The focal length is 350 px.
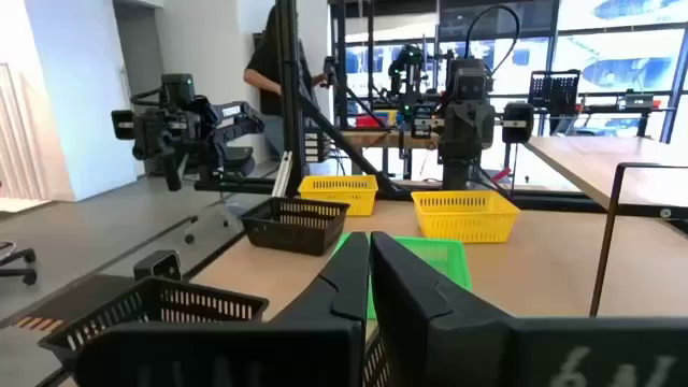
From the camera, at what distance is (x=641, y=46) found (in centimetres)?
336.5

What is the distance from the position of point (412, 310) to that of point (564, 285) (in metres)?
0.47

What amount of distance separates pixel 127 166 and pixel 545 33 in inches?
177.85

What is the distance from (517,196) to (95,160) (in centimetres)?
366.3

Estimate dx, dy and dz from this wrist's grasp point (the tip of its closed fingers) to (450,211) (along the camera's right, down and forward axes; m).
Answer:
(0.193, 0.015, 0.550)

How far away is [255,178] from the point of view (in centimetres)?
95.9

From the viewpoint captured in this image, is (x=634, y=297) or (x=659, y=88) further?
(x=659, y=88)

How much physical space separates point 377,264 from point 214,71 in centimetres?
388.4

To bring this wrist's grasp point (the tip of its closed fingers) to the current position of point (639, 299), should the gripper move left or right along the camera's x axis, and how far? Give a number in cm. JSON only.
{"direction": "right", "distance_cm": 33.8}

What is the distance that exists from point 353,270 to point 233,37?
3.82 m

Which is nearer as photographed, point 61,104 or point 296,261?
point 296,261

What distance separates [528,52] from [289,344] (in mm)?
4420

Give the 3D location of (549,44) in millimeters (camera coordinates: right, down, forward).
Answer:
(2156, -1550, 3603)

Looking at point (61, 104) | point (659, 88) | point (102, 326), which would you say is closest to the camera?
point (102, 326)

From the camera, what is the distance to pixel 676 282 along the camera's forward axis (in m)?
0.44

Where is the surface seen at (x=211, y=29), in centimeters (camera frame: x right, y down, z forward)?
(-130.2, -161.6, 342.3)

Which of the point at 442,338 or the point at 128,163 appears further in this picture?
the point at 128,163

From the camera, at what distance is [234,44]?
11.207 feet

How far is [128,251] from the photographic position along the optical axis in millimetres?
2136

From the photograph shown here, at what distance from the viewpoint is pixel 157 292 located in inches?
15.22

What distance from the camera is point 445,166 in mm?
735

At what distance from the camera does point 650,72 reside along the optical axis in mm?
3390

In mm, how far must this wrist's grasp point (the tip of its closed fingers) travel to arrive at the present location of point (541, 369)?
74

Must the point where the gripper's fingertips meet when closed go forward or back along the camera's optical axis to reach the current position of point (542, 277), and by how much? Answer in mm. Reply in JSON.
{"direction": "forward", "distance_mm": 354}

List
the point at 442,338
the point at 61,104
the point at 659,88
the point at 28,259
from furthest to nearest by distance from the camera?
the point at 659,88, the point at 61,104, the point at 28,259, the point at 442,338

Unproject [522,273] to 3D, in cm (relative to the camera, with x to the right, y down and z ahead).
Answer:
(24.6, 11.0, 47.4)

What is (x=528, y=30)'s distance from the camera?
3651 millimetres
